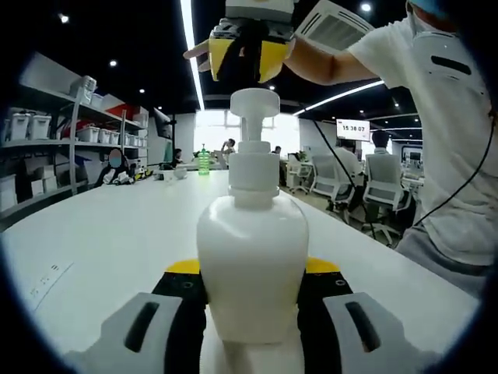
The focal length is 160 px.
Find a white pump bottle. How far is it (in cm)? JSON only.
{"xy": [253, 235], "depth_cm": 7.1}
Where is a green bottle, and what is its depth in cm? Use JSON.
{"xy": [203, 156], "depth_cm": 141.8}
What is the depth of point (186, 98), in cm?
475.6
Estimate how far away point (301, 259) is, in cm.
7.4
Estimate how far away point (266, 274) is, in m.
0.07
